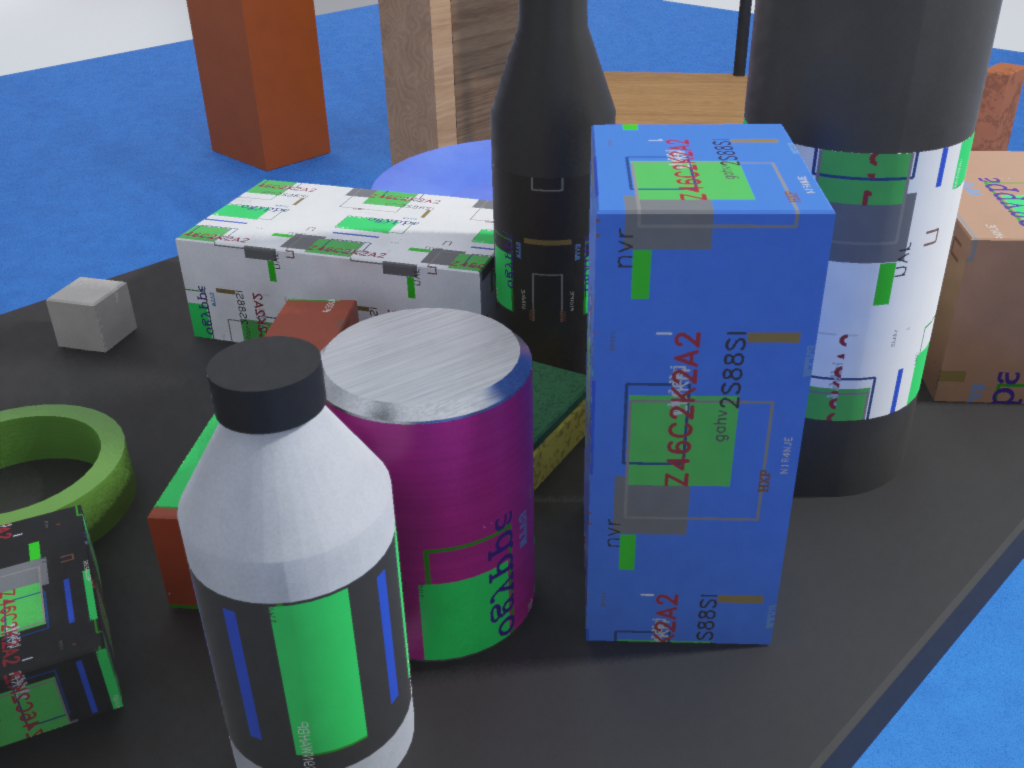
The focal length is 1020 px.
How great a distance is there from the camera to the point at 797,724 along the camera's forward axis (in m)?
0.341

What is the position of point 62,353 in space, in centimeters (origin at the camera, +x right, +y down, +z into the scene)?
(-25.5, -1.7, 57.6)

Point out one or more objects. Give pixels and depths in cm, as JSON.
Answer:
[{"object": "block", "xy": [92, 314], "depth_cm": 56.2}, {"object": "can", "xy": [447, 466], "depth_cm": 32.1}]

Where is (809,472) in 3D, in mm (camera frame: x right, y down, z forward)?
(130, 39, 442)

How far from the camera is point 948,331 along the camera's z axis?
0.495 metres

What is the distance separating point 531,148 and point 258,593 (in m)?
0.265

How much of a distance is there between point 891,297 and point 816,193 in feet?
0.391

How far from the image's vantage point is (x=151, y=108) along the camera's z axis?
12.985 ft

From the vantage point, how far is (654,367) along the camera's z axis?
0.315 metres

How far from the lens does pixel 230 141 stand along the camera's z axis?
11.043 feet

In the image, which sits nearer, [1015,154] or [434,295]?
[434,295]

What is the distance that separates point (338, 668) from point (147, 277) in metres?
0.443

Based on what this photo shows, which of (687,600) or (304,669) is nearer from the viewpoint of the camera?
(304,669)

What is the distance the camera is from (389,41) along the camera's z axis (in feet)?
6.143

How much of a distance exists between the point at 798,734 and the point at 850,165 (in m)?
0.202

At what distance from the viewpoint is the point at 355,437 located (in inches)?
11.51

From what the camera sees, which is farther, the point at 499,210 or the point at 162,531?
the point at 499,210

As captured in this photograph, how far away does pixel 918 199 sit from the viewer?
1.246ft
